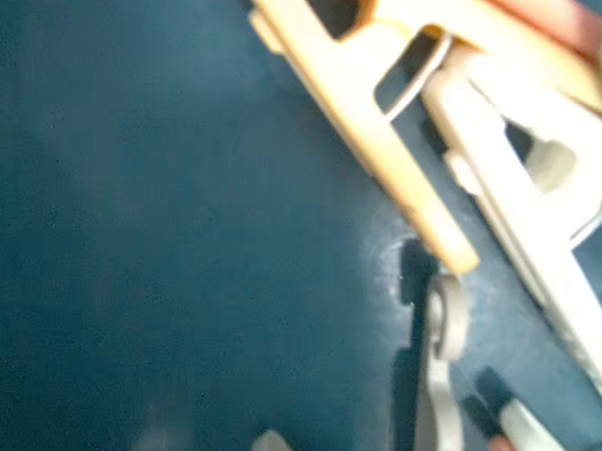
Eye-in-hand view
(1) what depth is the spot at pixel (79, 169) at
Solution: 3.3 inches
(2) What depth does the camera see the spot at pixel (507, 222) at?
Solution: 3.1 inches
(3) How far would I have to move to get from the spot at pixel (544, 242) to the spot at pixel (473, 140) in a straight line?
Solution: 0.7 inches
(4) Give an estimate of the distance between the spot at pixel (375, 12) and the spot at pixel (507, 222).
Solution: 1.4 inches
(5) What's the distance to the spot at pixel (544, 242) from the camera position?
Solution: 3.1 inches
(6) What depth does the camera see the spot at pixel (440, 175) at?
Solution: 3.4 inches
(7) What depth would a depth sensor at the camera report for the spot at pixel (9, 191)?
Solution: 3.3 inches
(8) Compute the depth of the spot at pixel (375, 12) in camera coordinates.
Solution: 2.7 inches
